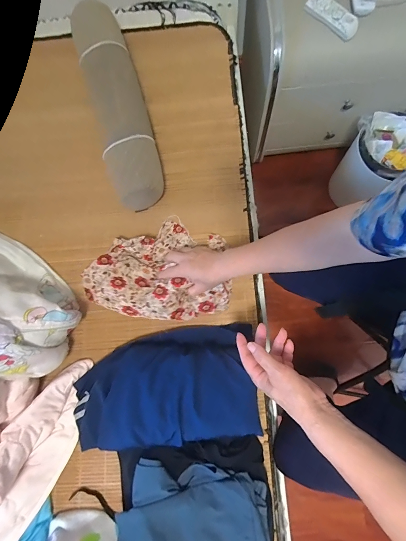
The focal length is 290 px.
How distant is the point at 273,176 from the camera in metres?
1.110

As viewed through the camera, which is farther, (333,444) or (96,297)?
(96,297)

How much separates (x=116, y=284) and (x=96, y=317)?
0.131m

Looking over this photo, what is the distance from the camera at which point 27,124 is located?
0.761m

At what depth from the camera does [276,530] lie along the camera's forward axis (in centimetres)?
51.4

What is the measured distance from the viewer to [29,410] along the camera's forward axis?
52.1cm

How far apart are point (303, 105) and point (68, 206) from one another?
703 millimetres

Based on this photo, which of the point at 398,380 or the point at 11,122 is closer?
the point at 398,380

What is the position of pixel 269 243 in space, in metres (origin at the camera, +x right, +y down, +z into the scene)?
(0.108, -0.043, 0.457)

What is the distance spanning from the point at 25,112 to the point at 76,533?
3.130 feet

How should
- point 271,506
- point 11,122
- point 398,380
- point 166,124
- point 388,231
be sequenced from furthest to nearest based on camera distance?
1. point 11,122
2. point 166,124
3. point 271,506
4. point 398,380
5. point 388,231

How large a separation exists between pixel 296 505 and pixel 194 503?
567 mm

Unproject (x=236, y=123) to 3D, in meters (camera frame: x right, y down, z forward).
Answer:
(0.080, -0.348, 0.681)

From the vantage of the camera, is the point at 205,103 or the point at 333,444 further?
the point at 205,103

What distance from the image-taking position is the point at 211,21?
75.4 centimetres

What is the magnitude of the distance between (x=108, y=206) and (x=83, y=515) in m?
0.621

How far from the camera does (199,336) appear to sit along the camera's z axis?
557 mm

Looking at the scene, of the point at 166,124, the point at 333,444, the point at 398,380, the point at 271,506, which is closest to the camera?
the point at 333,444

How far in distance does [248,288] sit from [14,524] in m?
0.593

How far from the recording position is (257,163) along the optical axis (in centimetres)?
107.6

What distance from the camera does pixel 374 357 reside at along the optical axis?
0.930 m

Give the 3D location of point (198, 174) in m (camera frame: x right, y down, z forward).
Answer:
(-0.011, -0.222, 0.666)

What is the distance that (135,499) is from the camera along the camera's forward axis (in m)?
0.505
